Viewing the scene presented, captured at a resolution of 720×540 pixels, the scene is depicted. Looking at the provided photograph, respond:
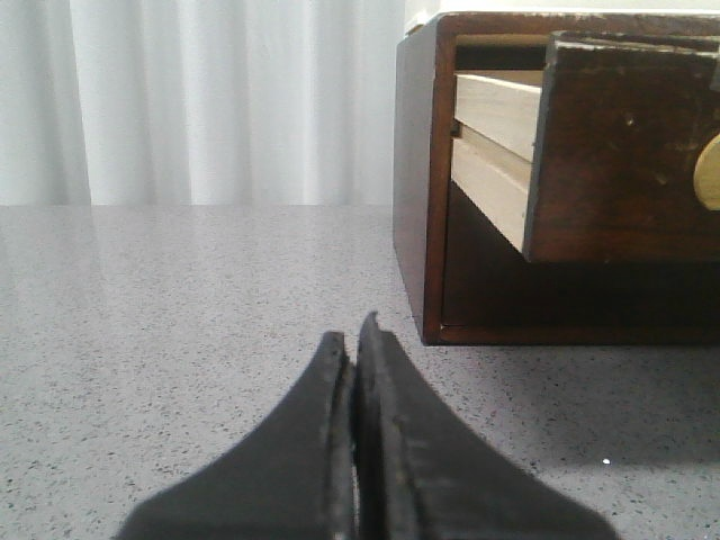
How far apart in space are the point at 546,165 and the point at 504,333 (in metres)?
0.20

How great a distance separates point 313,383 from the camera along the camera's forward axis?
0.321 ft

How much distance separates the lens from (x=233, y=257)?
1.839 ft

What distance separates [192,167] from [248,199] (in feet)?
0.28

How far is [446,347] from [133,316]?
0.773 ft

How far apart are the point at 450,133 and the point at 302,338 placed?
6.72 inches

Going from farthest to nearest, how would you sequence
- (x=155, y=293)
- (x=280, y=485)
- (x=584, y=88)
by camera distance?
(x=155, y=293) → (x=584, y=88) → (x=280, y=485)

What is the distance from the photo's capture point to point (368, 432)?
0.10m

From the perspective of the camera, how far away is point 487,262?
35.4cm

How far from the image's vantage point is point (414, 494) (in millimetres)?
63

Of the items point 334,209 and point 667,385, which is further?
point 334,209

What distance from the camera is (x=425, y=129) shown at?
35.3cm

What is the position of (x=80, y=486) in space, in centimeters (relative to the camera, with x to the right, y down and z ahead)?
(-12.4, 10.7, 24.6)

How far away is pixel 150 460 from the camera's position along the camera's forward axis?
26.2 cm

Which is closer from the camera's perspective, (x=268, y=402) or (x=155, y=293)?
(x=268, y=402)

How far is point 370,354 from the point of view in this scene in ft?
0.37

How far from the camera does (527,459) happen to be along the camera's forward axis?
264 mm

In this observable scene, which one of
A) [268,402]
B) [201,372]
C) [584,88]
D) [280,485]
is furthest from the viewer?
[201,372]

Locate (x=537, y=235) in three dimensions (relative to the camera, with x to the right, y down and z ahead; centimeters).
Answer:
(6.4, -0.3, 20.1)

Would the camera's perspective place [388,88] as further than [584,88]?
Yes

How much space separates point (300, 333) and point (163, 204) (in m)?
0.47

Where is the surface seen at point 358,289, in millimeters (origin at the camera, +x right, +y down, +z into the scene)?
(-2, 38, 470)

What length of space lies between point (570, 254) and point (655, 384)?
0.17 meters
